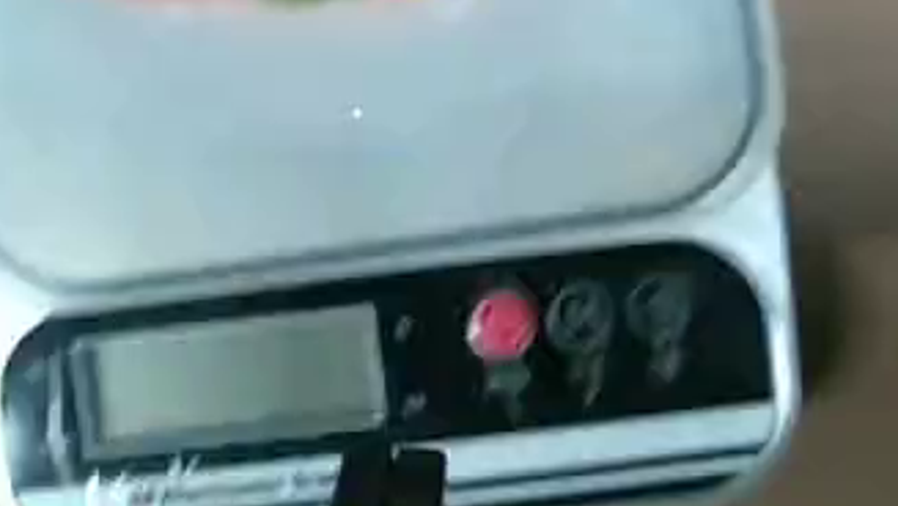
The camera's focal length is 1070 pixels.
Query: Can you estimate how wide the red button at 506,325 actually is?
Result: 1.3 centimeters
